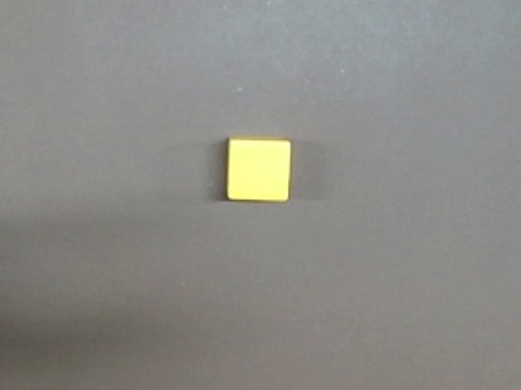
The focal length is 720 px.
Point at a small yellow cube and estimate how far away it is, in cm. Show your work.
Pixel: (257, 163)
Edge pixels: (228, 169), (289, 169)
Span in pixels = 289 - 228 = 61 px
Physical span ≈ 5.2 cm
Depth = focal length × physical span / span in pixels = 720 × 5.2 / 61 = 61.4 cm
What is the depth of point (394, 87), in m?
0.626
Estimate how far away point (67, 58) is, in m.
0.620
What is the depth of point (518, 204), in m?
0.647
